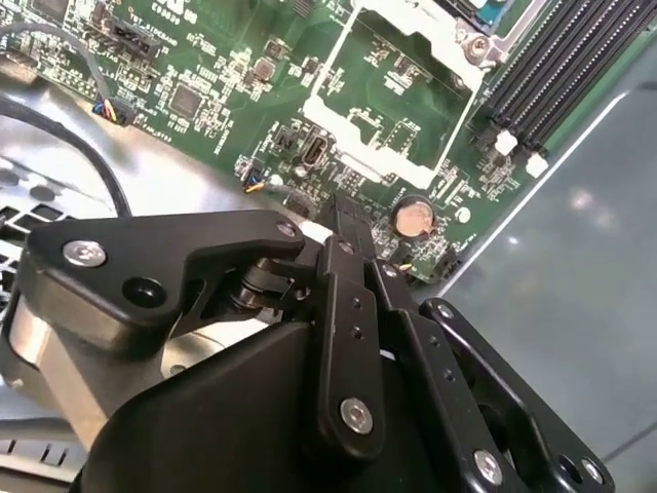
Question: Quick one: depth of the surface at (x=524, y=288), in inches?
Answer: 7.2 inches.

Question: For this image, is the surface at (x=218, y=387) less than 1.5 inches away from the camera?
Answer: Nope.

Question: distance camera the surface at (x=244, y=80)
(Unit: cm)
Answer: 17.4 centimeters.

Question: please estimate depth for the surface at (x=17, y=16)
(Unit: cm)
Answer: 15.8 centimeters.

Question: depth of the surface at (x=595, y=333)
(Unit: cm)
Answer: 14.6 centimeters.

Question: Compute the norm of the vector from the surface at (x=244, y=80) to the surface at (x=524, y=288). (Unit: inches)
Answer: 6.0 inches.

